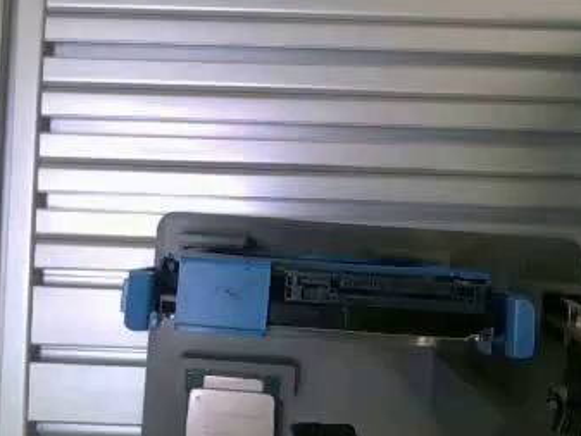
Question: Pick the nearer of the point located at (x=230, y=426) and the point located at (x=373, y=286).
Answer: point located at (x=373, y=286)

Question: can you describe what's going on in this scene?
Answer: a dark grey holder with computer parts in it is sitting on a slatted silver metal surface. a long black and blue part lies across the holder, with a silver chip below it. some other hardware is partly visible at the right edge.

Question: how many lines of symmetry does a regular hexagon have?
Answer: a regular hexagon has six lines of symmetry.

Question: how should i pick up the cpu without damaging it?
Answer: hold it by its edges and keep your fingers off the contacts underneath.

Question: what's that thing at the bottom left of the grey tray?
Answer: a silver computer processor

